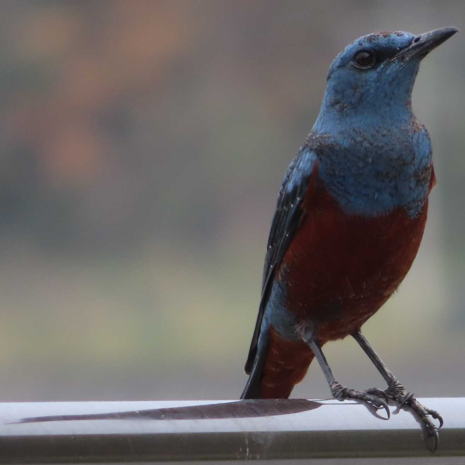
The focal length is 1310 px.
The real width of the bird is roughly 6.0 cm.
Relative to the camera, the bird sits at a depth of 52.9 cm.
